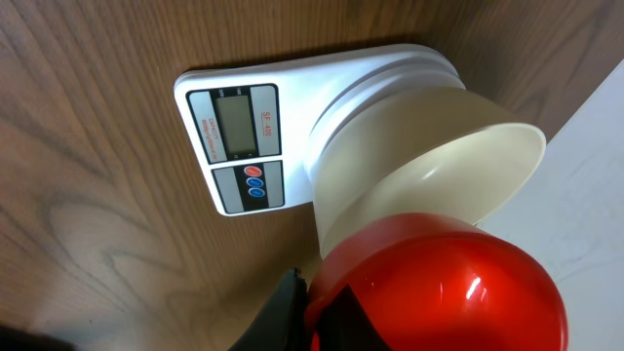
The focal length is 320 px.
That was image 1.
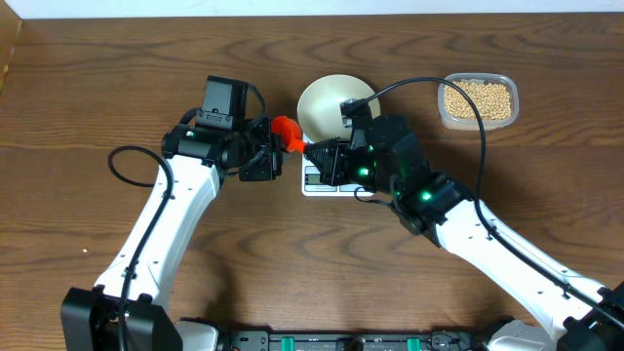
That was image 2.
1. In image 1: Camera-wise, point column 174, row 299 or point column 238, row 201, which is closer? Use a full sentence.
Checking point column 174, row 299 against point column 238, row 201, the one with less depth is point column 238, row 201.
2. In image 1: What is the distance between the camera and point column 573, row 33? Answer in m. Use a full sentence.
Point column 573, row 33 appears at a camera distance of 0.282 meters.
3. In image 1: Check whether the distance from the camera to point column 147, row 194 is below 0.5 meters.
yes
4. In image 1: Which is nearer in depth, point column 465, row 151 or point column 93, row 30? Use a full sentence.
Point column 465, row 151 and point column 93, row 30 differ in depth, and the closer of them is point column 93, row 30.
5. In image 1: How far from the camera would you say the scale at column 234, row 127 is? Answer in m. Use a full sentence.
The scale at column 234, row 127 sits 0.215 meters from the camera.
